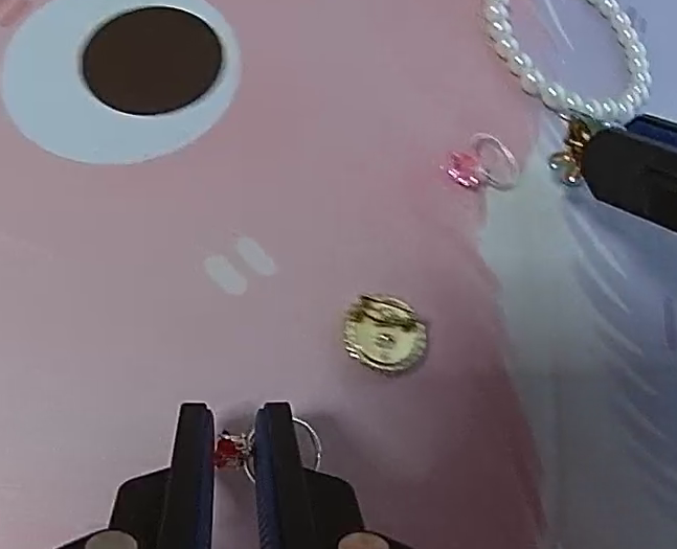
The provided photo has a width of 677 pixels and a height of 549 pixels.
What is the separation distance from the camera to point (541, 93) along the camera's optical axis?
195mm

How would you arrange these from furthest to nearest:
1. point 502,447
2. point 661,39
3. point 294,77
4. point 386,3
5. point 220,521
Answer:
point 661,39, point 386,3, point 294,77, point 502,447, point 220,521

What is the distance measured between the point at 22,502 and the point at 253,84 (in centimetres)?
12.5

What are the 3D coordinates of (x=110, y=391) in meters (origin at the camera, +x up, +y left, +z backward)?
(-0.027, 0.050, -0.136)

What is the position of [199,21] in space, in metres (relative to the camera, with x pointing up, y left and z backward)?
(0.076, 0.040, -0.180)

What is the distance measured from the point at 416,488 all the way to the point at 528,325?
0.053m

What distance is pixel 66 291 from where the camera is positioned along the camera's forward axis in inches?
5.58

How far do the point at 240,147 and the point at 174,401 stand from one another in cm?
6.8

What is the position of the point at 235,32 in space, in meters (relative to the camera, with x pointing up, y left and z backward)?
(0.072, 0.029, -0.180)

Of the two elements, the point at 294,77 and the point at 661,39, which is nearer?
the point at 294,77

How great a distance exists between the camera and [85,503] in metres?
0.126

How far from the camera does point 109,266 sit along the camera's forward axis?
146mm

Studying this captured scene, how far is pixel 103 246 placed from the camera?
14.8 cm

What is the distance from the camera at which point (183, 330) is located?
0.145m

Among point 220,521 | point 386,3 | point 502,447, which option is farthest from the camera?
point 386,3

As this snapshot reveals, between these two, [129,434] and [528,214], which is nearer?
[129,434]

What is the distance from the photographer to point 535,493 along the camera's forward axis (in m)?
0.150

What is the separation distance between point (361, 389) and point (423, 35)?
0.379ft

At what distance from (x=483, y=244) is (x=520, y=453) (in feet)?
0.183

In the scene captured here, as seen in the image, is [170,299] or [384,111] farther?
[384,111]

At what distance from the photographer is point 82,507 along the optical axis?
0.125m

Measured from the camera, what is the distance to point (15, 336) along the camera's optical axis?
0.135 metres

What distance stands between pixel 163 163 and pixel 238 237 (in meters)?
0.028
